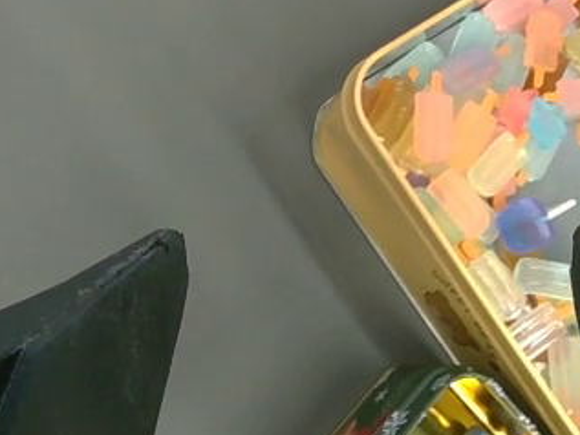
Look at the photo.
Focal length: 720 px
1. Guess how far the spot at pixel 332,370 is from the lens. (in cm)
Around 26.7 centimetres.
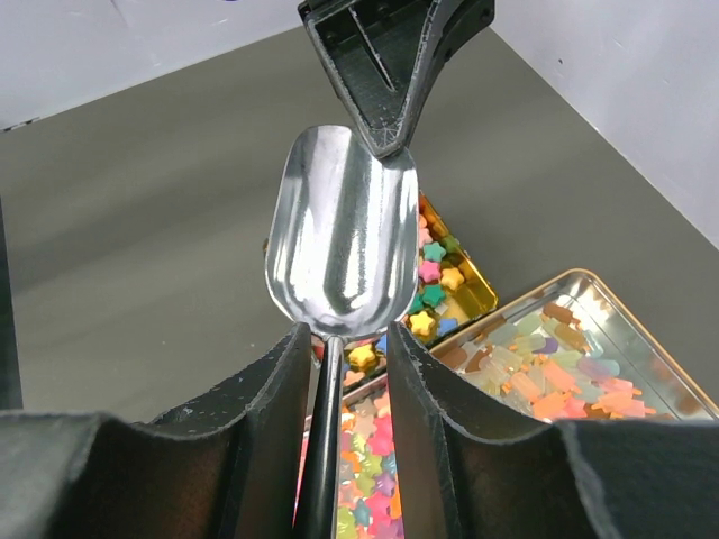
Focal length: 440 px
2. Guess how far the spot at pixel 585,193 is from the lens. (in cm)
Around 49.8 centimetres.
